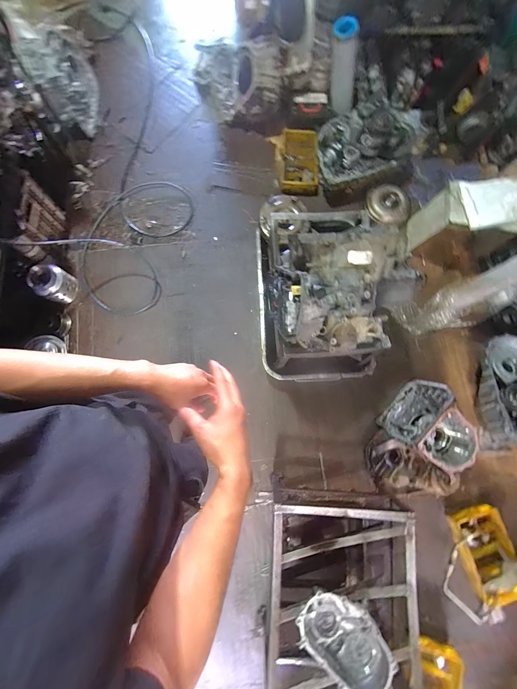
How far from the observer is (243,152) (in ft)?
5.809

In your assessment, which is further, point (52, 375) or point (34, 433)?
point (52, 375)

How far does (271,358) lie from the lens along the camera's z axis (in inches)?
52.31

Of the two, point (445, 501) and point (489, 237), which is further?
point (489, 237)

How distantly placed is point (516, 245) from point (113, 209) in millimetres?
2220

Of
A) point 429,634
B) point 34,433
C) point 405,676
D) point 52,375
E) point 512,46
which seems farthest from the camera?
point 512,46

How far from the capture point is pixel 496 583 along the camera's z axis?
44.53 inches

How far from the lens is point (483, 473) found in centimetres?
128.4

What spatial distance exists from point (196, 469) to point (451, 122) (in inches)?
91.25

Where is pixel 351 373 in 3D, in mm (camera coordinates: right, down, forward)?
(431, 136, 1293)

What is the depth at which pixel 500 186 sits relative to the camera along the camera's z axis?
4.254 feet

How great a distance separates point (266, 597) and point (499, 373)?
4.629ft

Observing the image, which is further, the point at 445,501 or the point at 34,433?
the point at 445,501

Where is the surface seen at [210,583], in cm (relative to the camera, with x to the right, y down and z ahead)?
(-5.8, 29.1, 33.9)

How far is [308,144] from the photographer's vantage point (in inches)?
68.05

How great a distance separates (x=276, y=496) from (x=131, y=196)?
1.817 metres

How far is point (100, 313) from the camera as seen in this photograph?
1453mm

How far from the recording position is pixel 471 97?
1.509 meters

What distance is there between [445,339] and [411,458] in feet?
2.204

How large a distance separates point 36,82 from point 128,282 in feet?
4.202

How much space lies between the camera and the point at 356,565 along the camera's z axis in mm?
1169

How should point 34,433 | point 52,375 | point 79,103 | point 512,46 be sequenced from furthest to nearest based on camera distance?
1. point 79,103
2. point 512,46
3. point 52,375
4. point 34,433

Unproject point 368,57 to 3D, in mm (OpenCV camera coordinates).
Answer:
(656, -1710, 1662)
